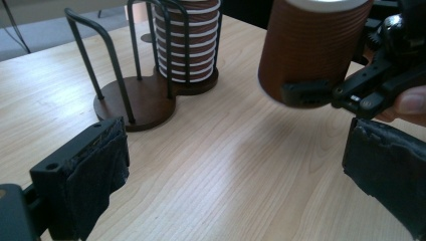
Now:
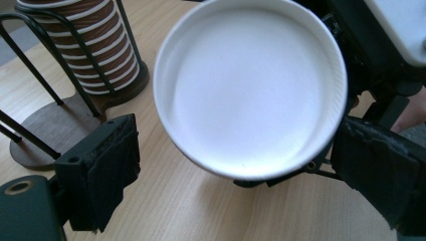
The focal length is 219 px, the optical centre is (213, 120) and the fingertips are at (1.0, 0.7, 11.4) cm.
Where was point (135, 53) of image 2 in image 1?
[214, 57]
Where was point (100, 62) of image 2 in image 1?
[191, 54]
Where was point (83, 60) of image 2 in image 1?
[180, 48]
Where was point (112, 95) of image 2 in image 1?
[185, 85]
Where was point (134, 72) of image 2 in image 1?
[208, 72]
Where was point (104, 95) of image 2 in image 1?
[179, 84]
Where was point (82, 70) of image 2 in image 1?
[173, 57]
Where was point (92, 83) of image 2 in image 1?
[175, 70]
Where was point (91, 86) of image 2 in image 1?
[173, 72]
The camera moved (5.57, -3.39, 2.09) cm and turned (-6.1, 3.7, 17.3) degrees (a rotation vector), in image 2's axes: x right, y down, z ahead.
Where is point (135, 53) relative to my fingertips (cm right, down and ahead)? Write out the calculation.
Same point in image 1: (214, 57)
Lens distortion: small
Without the rotation = (214, 57) rotated by (6.1, -3.7, -17.3) degrees = (177, 36)
Parallax in x = 177 − 135 = 42 px
Pixels from centre = 177 − 213 = -36 px
Depth = (focal length × move right − pixels from centre × move ahead) / parallax = (219 × 5.57 − (-36) × 2.09) / 42 = (1219.83 − (-75.24)) / 42 = 1295.07 / 42 = 30.8 cm
Right of the camera = (x − centre x) × depth / focal length = (135 − 213) × 30.8 / 219 = -11.0 cm
Down from the camera = (y − centre y) × depth / focal length = (53 − 120) × 30.8 / 219 = -9.4 cm
Offset = (right, down, depth) − fingertips = (-11.0, -9.4, 30.8) − (1.0, 0.7, 11.4) = (-12.0, -10.1, 19.4) cm
Would closing now pinch that exact spot? no
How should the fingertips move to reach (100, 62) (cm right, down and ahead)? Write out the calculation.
Same point in image 1: (191, 54)
Lens distortion: small
Without the rotation = (191, 54) rotated by (6.1, -3.7, -17.3) degrees = (152, 39)
Parallax in x = 152 − 100 = 52 px
Pixels from centre = 152 − 213 = -61 px
Depth = (focal length × move right − pixels from centre × move ahead) / parallax = (219 × 5.57 − (-61) × 2.09) / 52 = (1219.83 − (-127.49)) / 52 = 1347.32 / 52 = 25.9 cm
Right of the camera = (x − centre x) × depth / focal length = (100 − 213) × 25.9 / 219 = -13.4 cm
Down from the camera = (y − centre y) × depth / focal length = (62 − 120) × 25.9 / 219 = -6.9 cm
Offset = (right, down, depth) − fingertips = (-13.4, -6.9, 25.9) − (1.0, 0.7, 11.4) = (-14.4, -7.6, 14.5) cm
Would closing now pinch that exact spot? no
